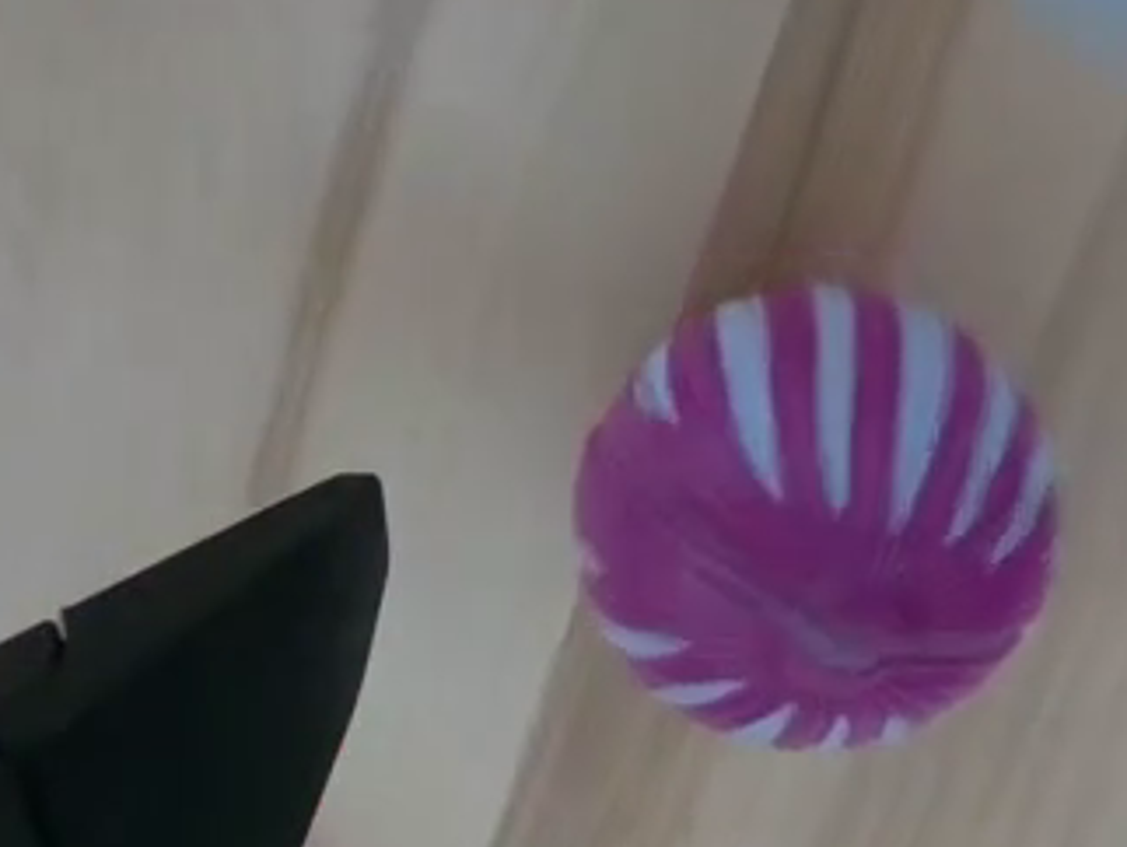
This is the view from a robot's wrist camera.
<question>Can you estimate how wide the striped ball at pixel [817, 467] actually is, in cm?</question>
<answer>5.5</answer>
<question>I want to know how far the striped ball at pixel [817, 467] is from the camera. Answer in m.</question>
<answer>0.124</answer>
